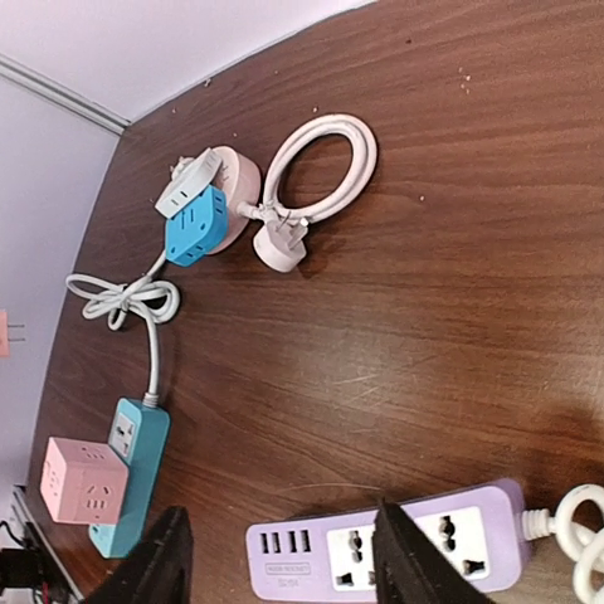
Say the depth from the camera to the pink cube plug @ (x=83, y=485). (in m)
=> 0.305 metres
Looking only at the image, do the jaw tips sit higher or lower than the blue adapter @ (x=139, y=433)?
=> lower
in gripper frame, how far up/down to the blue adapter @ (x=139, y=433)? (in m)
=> down 0.159 metres
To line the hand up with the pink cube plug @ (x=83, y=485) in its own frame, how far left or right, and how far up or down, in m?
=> left 0.160 metres, then down 0.176 metres
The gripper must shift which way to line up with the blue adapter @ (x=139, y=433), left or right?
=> left
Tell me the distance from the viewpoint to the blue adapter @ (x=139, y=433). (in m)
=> 0.347 metres
